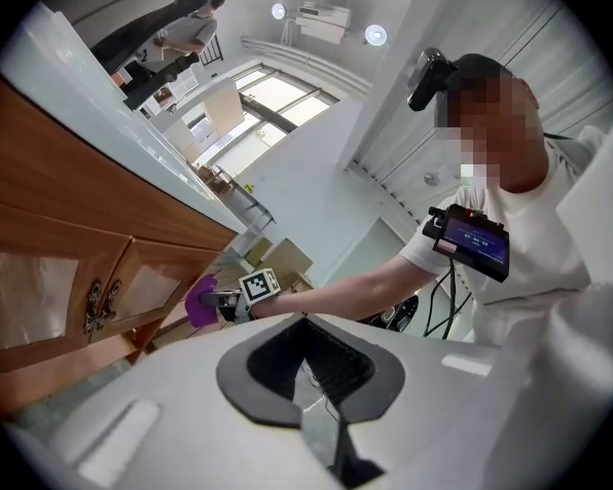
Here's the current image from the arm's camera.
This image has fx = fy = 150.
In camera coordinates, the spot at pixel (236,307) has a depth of thirty-four centimetres.
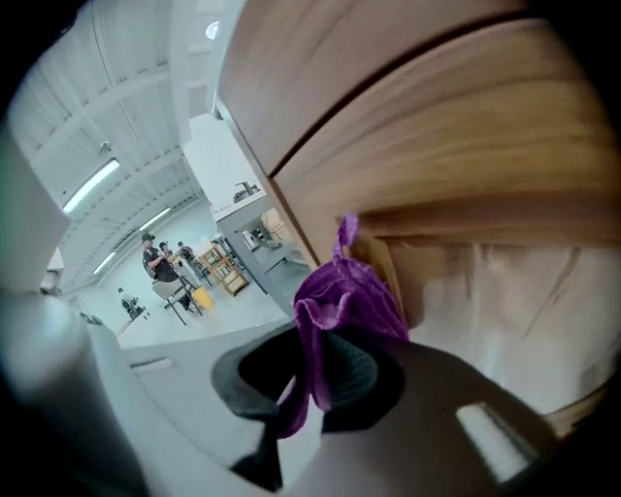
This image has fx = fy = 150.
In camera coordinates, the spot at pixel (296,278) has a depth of one hundred six centimetres.
